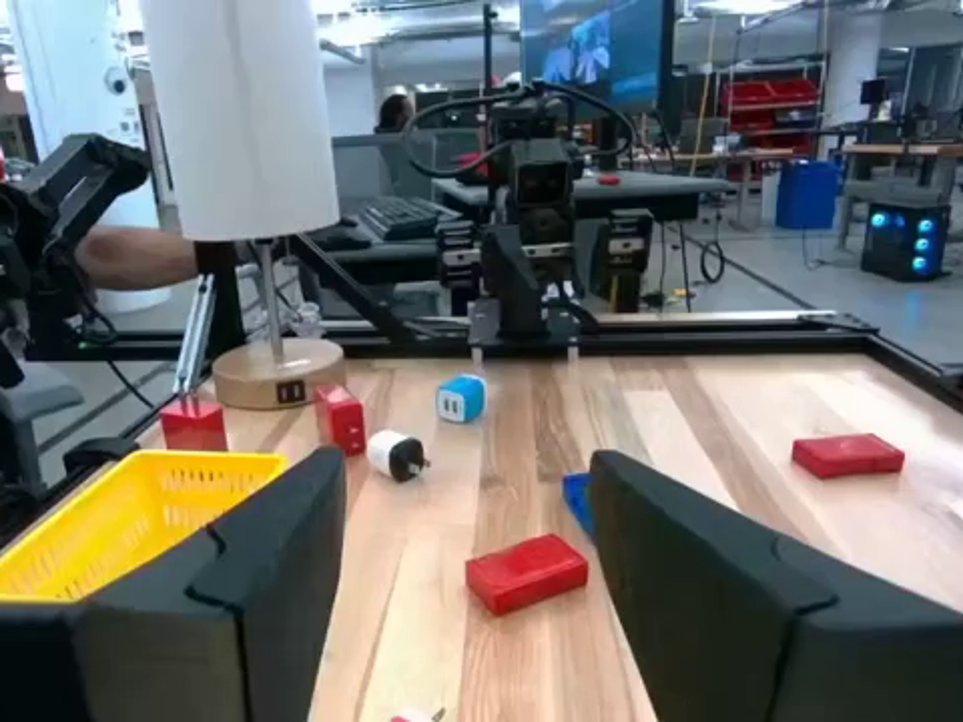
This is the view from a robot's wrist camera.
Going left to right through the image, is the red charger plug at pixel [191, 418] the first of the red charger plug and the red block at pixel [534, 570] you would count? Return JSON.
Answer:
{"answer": "yes"}
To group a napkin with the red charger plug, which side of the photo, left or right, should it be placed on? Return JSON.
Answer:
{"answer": "left"}
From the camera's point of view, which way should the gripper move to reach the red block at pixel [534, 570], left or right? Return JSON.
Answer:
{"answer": "right"}
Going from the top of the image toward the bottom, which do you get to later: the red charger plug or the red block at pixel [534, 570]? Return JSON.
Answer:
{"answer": "the red block"}
